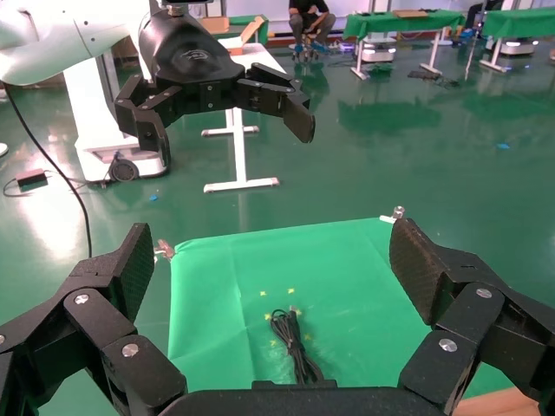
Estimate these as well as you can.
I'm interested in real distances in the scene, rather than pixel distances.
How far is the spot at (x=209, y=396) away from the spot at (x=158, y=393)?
0.011m.

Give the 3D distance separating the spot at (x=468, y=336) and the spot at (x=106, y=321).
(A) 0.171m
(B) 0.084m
B

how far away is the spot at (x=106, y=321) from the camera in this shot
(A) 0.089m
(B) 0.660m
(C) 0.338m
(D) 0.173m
A

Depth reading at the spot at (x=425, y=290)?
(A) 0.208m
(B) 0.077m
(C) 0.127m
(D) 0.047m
C

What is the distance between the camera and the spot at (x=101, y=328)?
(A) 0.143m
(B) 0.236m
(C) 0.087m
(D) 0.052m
C

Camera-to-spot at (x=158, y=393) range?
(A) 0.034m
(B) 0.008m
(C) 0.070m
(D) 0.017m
C

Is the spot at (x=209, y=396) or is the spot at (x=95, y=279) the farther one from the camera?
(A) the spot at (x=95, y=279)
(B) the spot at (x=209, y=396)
A

